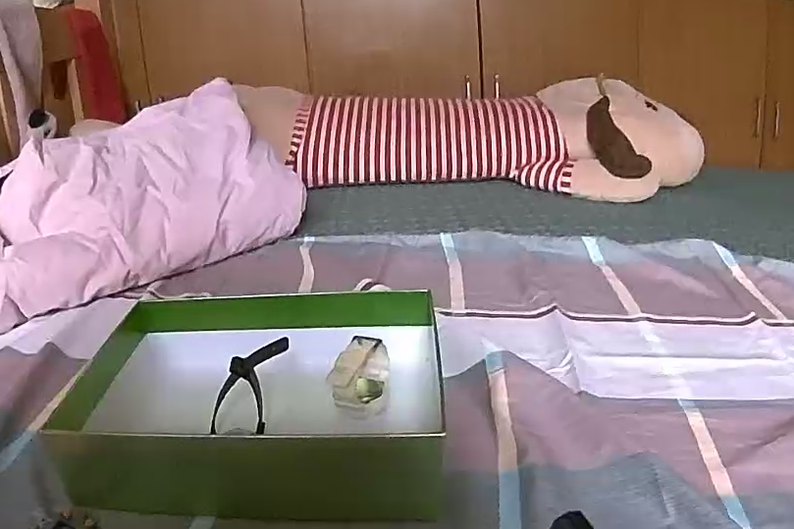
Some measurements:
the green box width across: 12.0 inches
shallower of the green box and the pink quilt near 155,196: The green box
